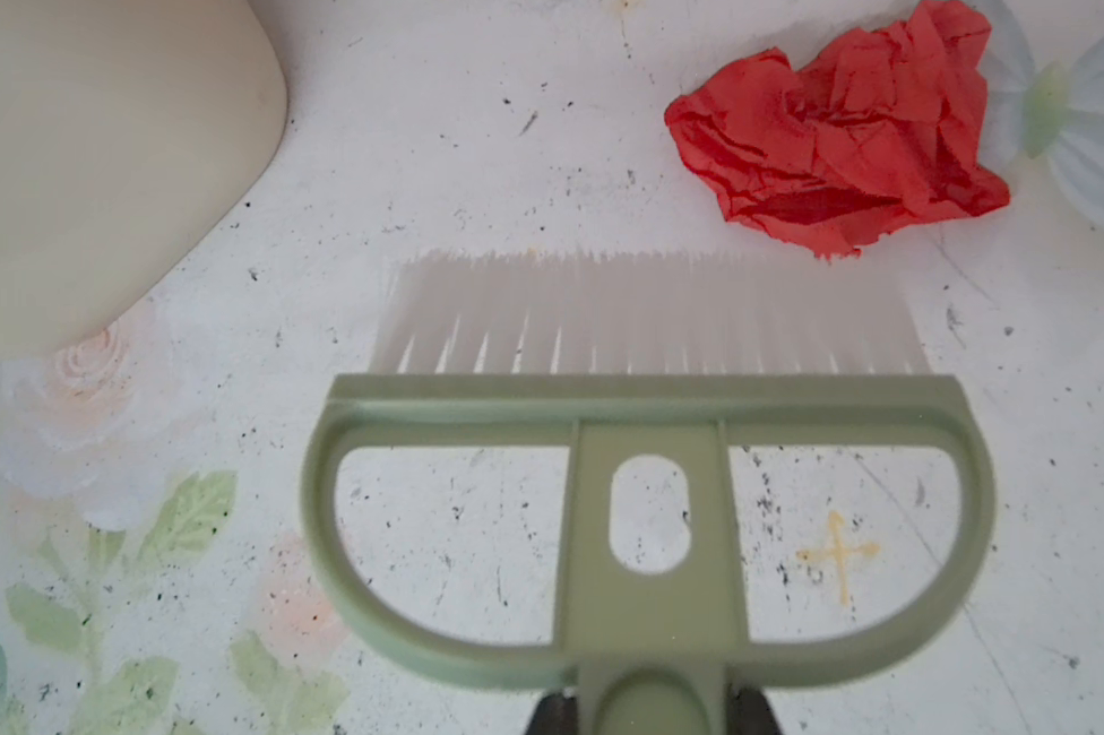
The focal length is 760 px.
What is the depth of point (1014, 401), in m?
0.241
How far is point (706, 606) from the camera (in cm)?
9.3
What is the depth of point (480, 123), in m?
0.309
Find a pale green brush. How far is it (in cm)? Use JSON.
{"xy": [617, 357], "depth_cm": 11.4}
